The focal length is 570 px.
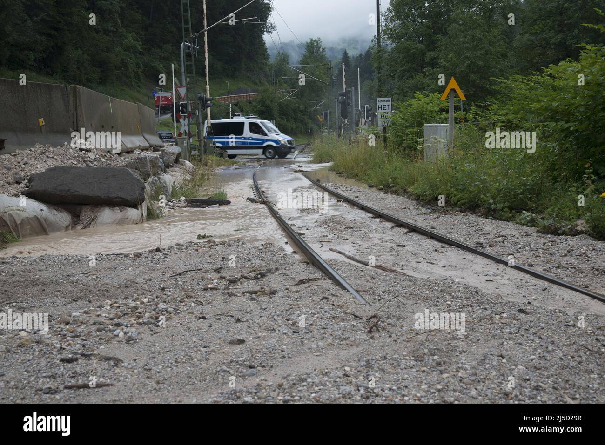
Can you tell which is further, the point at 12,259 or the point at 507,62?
the point at 507,62

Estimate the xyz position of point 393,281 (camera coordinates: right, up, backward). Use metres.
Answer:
(0.98, -0.63, -6.13)

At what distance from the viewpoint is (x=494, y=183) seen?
36.6ft

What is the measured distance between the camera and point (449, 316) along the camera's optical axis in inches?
190

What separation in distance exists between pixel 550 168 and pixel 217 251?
6.69 m

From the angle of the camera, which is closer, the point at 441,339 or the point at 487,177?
the point at 441,339

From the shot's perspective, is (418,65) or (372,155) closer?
(372,155)

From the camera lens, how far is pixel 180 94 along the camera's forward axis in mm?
24109

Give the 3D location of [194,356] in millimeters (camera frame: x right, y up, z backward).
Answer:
(-762, -944, -4043)

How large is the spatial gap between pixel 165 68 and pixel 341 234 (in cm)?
7434

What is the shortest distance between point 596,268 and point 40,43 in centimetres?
4529

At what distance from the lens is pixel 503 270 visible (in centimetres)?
659

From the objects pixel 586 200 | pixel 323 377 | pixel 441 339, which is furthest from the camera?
pixel 586 200

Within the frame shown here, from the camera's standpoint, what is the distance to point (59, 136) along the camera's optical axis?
463 inches

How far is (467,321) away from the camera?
4.74 meters

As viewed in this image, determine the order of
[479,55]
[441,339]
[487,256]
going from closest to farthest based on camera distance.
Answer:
1. [441,339]
2. [487,256]
3. [479,55]

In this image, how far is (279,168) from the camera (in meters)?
26.3

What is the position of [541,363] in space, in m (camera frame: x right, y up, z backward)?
(1.59, -0.94, -3.81)

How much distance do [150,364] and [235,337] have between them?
2.45 ft

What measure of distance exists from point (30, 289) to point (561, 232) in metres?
7.10

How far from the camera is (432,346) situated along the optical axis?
4156mm

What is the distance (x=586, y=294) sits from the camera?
549cm

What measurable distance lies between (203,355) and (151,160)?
37.7ft
